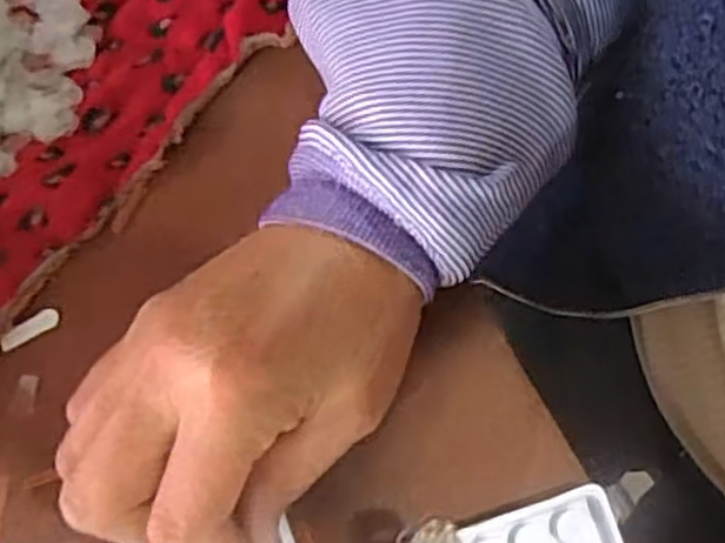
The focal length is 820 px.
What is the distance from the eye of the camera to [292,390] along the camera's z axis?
25.0 centimetres

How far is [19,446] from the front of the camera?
1.139ft

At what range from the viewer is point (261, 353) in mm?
247

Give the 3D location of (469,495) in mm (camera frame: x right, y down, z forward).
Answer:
(42, 86, 311)

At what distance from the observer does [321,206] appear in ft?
0.921

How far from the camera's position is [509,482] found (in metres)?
0.309

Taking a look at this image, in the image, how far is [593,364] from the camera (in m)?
0.538

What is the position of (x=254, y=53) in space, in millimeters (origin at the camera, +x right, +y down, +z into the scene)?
(-44, -96, 380)

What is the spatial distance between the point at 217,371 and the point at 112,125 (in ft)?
0.565

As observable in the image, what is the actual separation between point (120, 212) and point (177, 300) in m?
0.106

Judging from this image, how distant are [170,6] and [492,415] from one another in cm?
23.3

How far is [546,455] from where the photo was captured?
30.9 centimetres

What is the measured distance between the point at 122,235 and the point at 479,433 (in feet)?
0.552

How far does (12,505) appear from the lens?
339 mm

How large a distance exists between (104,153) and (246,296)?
5.63 inches

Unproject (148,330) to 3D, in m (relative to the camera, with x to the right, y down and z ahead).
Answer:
(-0.063, 0.018, 0.268)

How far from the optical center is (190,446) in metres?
0.246

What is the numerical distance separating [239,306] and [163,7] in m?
0.192
